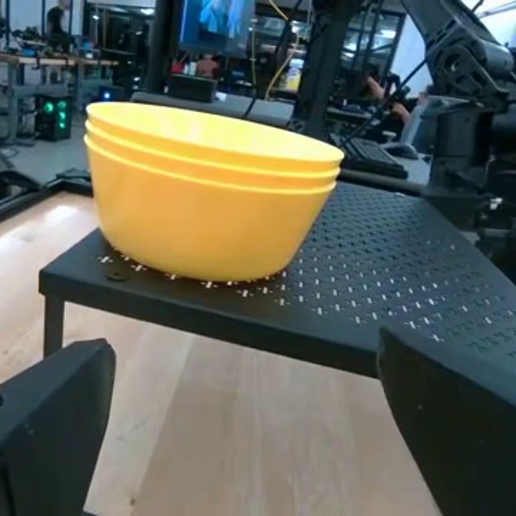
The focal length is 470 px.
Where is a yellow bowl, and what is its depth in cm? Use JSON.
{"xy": [205, 230], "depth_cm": 19.1}
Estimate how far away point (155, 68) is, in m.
1.15
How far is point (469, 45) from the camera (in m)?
0.47
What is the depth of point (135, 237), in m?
0.20
